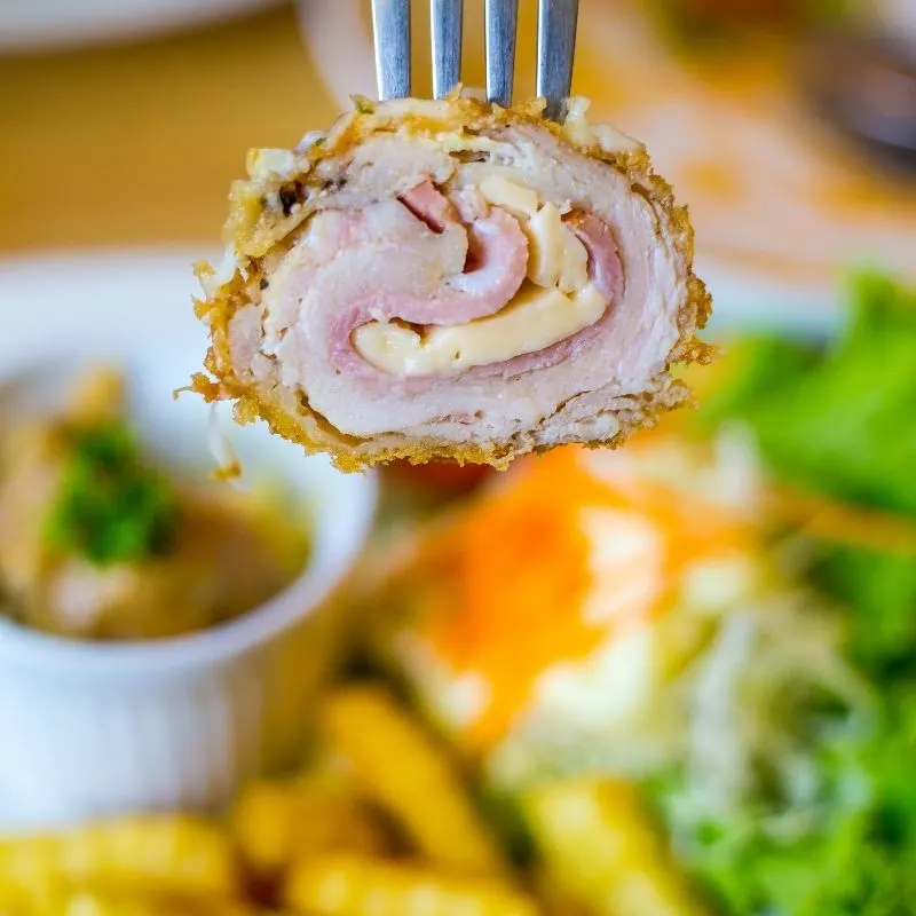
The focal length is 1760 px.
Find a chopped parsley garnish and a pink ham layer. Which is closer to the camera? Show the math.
Chopped parsley garnish: pixel (110, 500), depth ≈ 31.9 cm
Pink ham layer: pixel (476, 284), depth ≈ 22.6 cm
Comparison: 22.6 < 31.9
Closer: pink ham layer
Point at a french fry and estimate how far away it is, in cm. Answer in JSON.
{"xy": [410, 779], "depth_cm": 32.3}
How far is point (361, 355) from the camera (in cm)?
23.0
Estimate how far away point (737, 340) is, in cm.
39.7
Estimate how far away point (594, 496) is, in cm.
37.1
